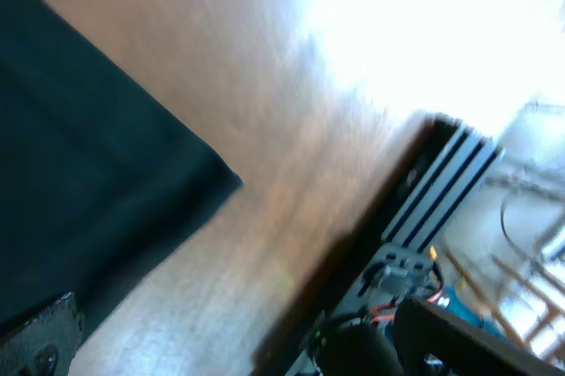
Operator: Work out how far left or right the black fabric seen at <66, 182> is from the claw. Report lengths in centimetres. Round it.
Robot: 10 centimetres to the left
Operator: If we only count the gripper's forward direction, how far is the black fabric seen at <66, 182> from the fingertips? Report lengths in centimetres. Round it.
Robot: 12 centimetres
